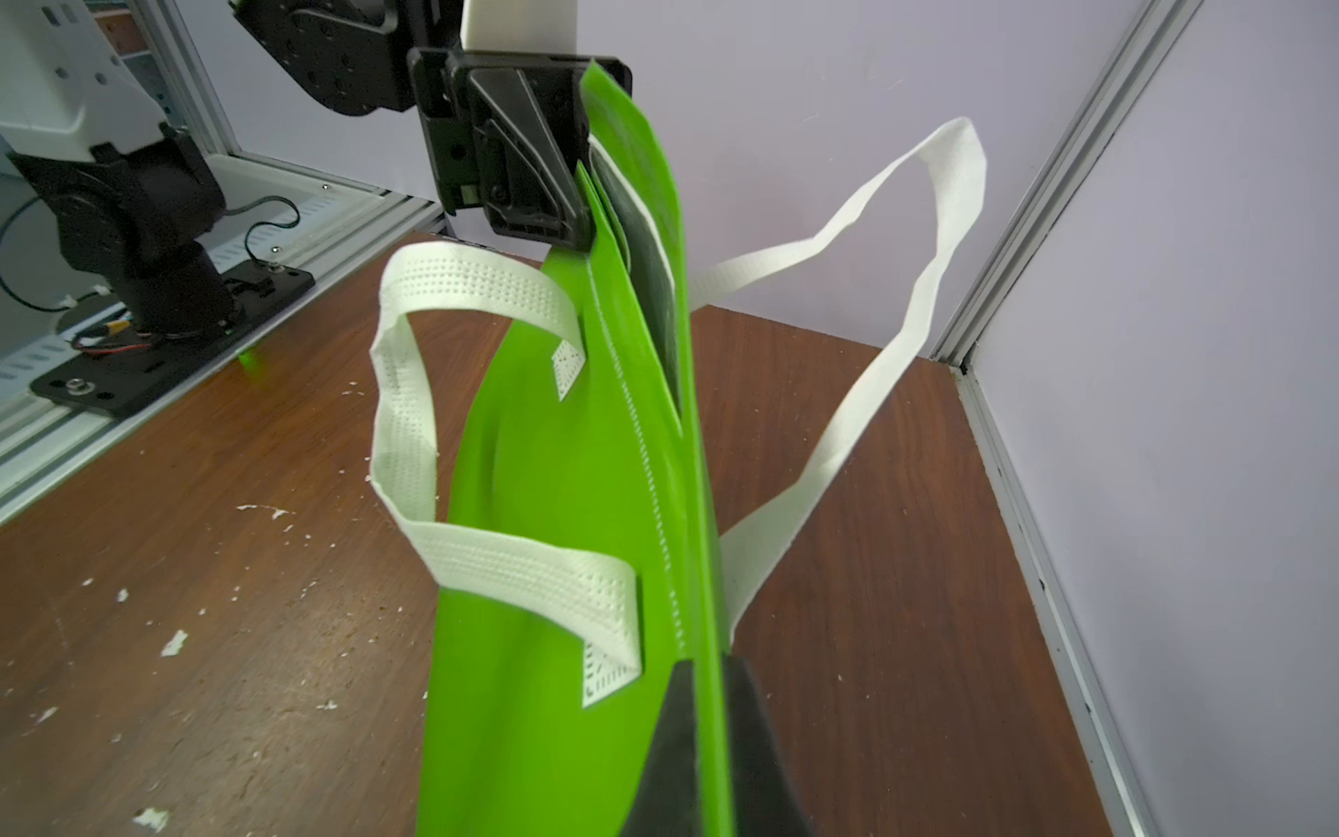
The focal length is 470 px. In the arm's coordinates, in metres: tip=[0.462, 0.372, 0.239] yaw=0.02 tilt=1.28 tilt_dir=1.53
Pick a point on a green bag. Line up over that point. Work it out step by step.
Green bag: pixel (597, 719)
Where the gripper would land: (688, 685)
Offset right in the picture ≈ -0.017 m
Offset up in the picture ≈ 0.003 m
Picture right, in the arm's axes = (cos(yaw), sin(yaw)) = (cos(0.02), sin(0.02)) = (1.000, 0.020)
Picture up, in the arm's axes = (-sin(yaw), cos(yaw)) = (-0.020, 1.000)
Move = offset right × picture right + offset up × picture up = -0.017 × (1.000, 0.020) + 0.003 × (-0.020, 1.000) = (-0.017, 0.003) m
Target = tip + move = (0.462, 0.372) + (-0.017, 0.003) = (0.445, 0.375) m
Distance to move = √((-0.017)² + 0.003²) = 0.017 m
Lined up already (within 0.02 m)? 0.017 < 0.02, so yes
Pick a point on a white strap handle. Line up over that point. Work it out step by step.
White strap handle: pixel (574, 585)
Where the gripper would land: (688, 685)
Offset right in the picture ≈ -0.027 m
Offset up in the picture ≈ 0.026 m
Picture right, in the arm's axes = (cos(yaw), sin(yaw)) = (cos(0.02), sin(0.02)) = (1.000, 0.020)
Picture up, in the arm's axes = (-sin(yaw), cos(yaw)) = (-0.020, 1.000)
Move = offset right × picture right + offset up × picture up = -0.027 × (1.000, 0.020) + 0.026 × (-0.020, 1.000) = (-0.028, 0.025) m
Target = tip + move = (0.462, 0.372) + (-0.028, 0.025) = (0.434, 0.397) m
Distance to move = √((-0.028)² + 0.025²) = 0.038 m
Lined up already (within 0.02 m)? 0.038 ≥ 0.02, so no
